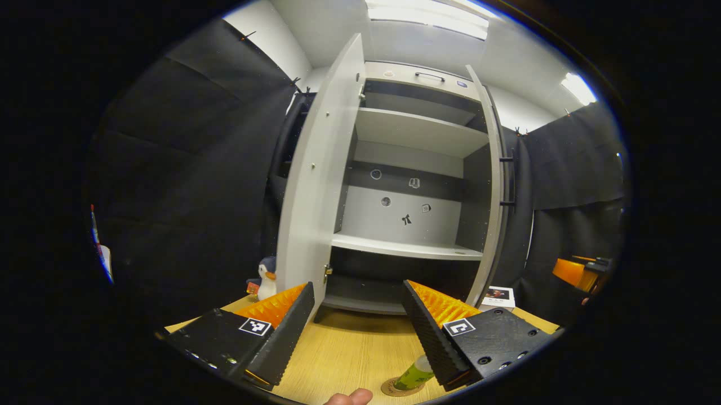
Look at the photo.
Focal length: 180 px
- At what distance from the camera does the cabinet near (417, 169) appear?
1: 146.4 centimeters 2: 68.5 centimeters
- 2
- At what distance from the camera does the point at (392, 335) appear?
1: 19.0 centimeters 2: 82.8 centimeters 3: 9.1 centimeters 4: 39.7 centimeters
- 4
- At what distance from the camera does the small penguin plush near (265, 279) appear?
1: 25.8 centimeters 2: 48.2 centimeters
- 2
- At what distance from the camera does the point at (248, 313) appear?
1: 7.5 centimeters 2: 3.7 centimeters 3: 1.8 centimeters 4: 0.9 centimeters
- 1
